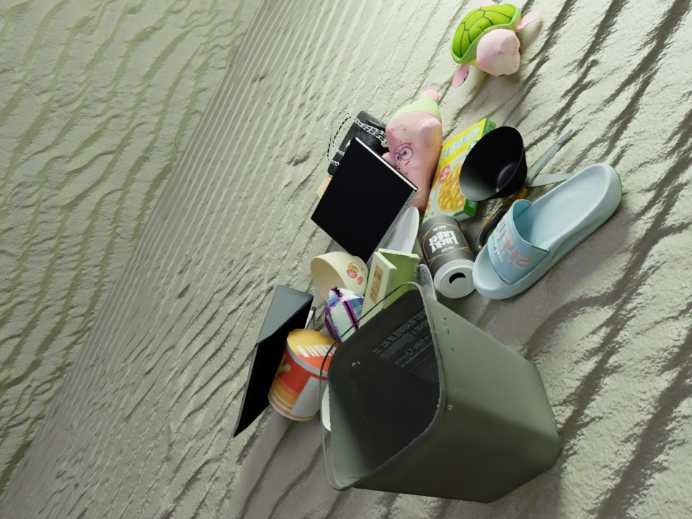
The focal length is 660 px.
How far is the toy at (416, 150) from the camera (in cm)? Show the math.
Opposite edges: (431, 89), (420, 211)
True size ≈ 22.2 cm
Size in pixels = √((431 - 420)² + (211 - 89)²) = 122 px
Distance from the camera = focal length × true size / size in pixels = 660 × 22.2 / 122 = 120.1 cm
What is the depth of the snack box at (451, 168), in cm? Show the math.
Opposite edges: (486, 118), (460, 221)
True size ≈ 17.8 cm
Size in pixels = √((486 - 460)² + (221 - 118)²) = 106 px
Distance from the camera = focal length × true size / size in pixels = 660 × 17.8 / 106 = 110.8 cm
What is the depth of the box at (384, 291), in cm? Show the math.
Opposite edges: (382, 249), (366, 328)
True size ≈ 12.6 cm
Size in pixels = √((382 - 366)² + (328 - 249)²) = 81 px
Distance from the camera = focal length × true size / size in pixels = 660 × 12.6 / 81 = 102.7 cm
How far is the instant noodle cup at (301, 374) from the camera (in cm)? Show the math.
Opposite edges: (313, 330), (290, 419)
True size ≈ 16.4 cm
Size in pixels = √((313 - 290)² + (419 - 330)²) = 92 px
Distance from the camera = focal length × true size / size in pixels = 660 × 16.4 / 92 = 117.7 cm
